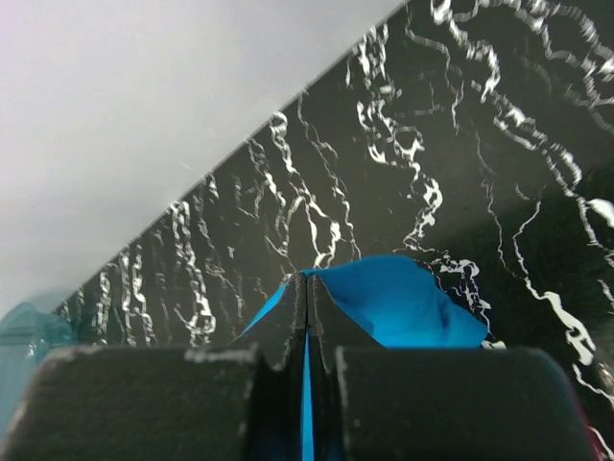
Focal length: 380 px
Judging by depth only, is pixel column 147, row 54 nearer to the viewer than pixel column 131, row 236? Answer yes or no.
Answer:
yes
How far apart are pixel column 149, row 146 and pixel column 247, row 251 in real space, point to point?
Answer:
They're about 178 mm apart.
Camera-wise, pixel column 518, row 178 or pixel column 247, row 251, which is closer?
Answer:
Going with pixel column 518, row 178.
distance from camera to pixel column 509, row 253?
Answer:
293 mm or so.
